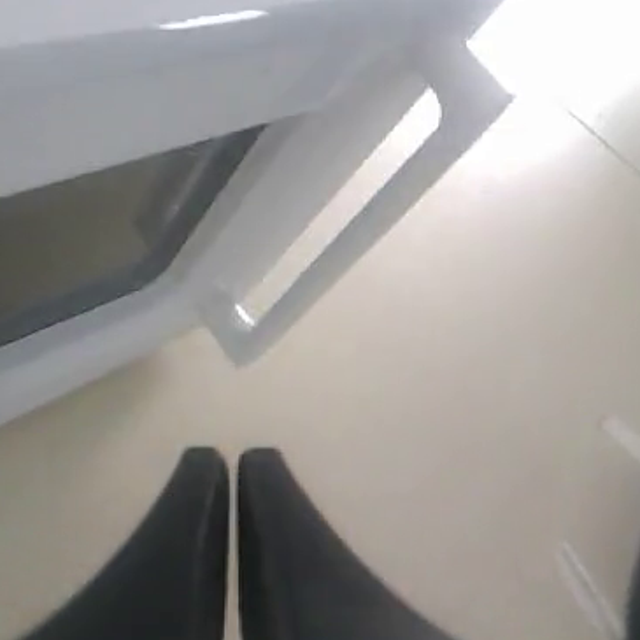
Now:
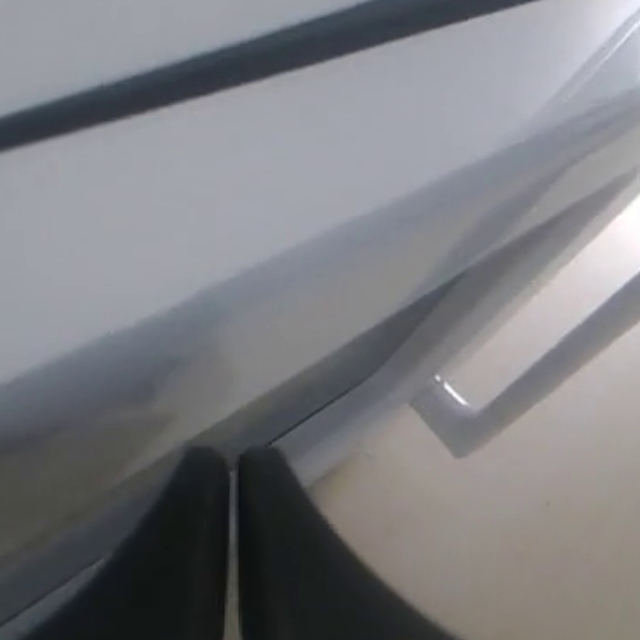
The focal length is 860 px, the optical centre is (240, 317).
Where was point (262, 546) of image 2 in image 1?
on the gripper
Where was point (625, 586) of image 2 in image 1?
[328, 369]
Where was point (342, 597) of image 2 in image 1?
on the gripper
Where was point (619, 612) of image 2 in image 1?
[321, 389]
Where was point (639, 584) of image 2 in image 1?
[340, 367]
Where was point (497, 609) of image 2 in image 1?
[215, 391]
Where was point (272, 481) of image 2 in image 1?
on the gripper
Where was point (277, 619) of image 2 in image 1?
on the gripper
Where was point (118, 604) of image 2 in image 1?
on the gripper
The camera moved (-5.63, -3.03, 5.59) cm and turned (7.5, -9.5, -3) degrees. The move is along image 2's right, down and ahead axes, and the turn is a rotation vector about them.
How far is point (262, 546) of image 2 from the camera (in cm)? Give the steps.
Same point in image 1: it moves with the camera, so can't triangulate
Depth by eye ≈ 8.9 cm
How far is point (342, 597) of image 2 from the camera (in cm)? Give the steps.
Same point in image 1: it moves with the camera, so can't triangulate
Depth by eye ≈ 7.5 cm
